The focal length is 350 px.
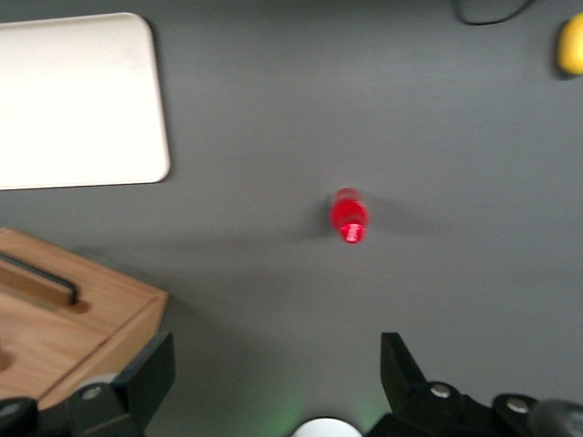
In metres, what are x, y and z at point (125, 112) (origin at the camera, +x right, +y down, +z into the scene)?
(-0.290, -0.181, 0.593)

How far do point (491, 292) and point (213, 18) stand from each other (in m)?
0.665

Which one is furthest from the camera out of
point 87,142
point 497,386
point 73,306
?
point 497,386

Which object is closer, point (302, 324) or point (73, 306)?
point (73, 306)

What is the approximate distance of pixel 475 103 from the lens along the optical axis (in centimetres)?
55.2

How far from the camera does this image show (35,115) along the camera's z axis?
0.604 metres

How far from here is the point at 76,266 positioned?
0.639 metres

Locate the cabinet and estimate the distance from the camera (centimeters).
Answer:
(81, 331), 49.9 centimeters

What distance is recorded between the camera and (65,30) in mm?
566

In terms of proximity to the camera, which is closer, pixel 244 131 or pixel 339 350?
pixel 244 131

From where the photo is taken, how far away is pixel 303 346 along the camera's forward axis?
684mm

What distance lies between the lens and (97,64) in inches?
22.69

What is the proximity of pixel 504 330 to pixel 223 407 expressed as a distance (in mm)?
578

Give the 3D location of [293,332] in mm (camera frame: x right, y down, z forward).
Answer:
(-4, 220, 678)

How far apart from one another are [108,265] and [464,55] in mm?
720

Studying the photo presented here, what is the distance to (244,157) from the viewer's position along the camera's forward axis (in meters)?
0.600

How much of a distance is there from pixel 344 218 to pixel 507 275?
374 mm

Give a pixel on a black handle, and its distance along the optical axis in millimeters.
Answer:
[44,274], 547 millimeters

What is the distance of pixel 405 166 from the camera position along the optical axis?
584 millimetres
